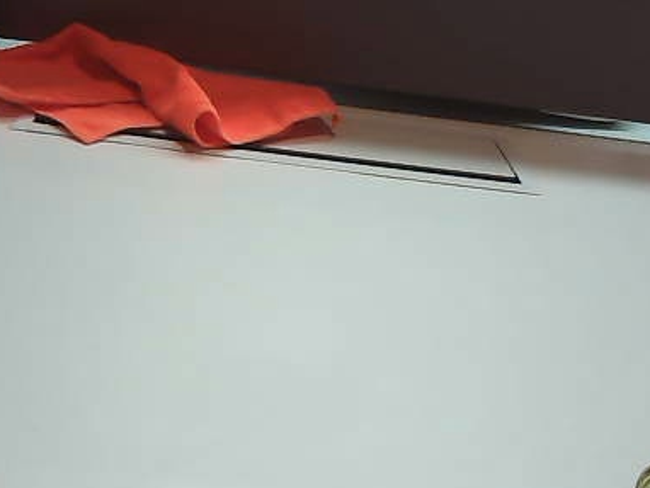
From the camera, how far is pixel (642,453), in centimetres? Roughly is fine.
Estimated at 35 centimetres.
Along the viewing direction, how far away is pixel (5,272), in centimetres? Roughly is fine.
Estimated at 40 centimetres.
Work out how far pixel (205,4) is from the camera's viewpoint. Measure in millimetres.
I'd estimate 668 millimetres.
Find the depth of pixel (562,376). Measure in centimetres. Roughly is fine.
Depth: 39 centimetres.
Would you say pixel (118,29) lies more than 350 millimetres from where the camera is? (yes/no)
Yes.
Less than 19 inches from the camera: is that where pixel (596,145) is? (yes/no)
No.
